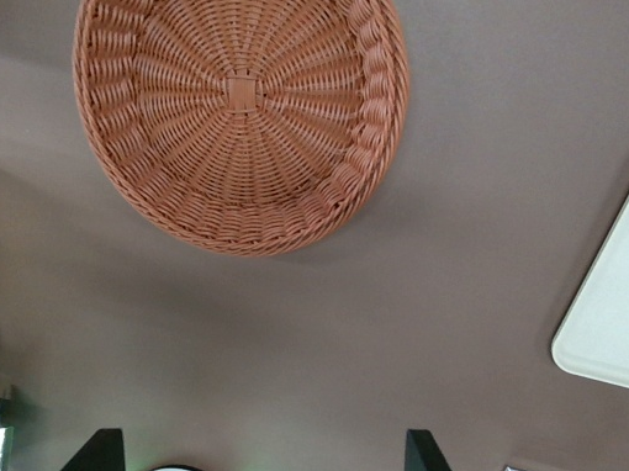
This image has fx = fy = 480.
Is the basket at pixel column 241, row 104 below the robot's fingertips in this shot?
No.
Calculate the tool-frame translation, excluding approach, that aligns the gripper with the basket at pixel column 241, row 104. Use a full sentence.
The lateral and vertical move bringing the gripper in line with the basket at pixel column 241, row 104 is 4.6 cm to the left and 17.1 cm up.
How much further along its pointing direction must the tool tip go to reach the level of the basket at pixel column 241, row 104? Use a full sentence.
The axial distance from the jaws to the basket at pixel column 241, row 104 is 32.1 cm.
